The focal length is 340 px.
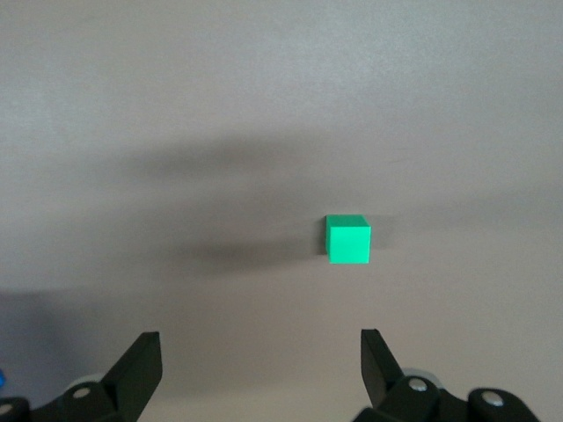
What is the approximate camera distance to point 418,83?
0.934ft

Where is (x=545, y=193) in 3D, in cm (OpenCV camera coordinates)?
(24.2, -1.7, 31.1)

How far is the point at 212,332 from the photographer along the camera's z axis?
1.200 feet

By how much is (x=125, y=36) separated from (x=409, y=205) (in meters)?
0.29

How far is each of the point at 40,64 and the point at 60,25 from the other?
0.04m

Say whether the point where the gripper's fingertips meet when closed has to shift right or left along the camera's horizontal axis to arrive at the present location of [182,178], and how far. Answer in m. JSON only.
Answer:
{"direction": "left", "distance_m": 0.082}

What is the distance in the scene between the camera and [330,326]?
0.36m

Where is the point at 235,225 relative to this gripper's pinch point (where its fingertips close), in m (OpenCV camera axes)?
(-0.035, -0.047, 0.164)

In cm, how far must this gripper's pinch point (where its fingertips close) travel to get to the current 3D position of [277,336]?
21.5

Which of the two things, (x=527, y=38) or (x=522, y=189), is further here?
(x=522, y=189)

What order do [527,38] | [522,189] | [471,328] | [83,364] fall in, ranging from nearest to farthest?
[527,38] < [522,189] < [471,328] < [83,364]

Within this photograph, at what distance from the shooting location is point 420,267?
33.7 cm

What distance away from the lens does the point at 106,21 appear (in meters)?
0.28

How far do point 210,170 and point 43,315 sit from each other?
24.9 centimetres

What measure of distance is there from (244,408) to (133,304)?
179 mm

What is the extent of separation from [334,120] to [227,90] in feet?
0.31

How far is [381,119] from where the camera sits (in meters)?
0.29

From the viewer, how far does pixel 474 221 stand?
321mm

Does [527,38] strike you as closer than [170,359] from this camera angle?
Yes

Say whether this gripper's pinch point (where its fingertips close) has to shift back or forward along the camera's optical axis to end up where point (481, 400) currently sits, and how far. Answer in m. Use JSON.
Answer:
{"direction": "back", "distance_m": 0.069}

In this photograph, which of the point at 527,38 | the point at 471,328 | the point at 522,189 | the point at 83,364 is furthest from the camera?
the point at 83,364

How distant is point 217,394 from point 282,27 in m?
0.39

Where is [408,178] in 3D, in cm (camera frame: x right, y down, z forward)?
(11.4, -3.1, 31.0)

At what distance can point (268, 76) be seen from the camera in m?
0.28

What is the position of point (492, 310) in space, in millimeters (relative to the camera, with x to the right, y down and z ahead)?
(217, 102, 351)

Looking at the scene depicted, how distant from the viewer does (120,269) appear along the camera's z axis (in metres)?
0.34

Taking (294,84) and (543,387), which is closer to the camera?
(294,84)
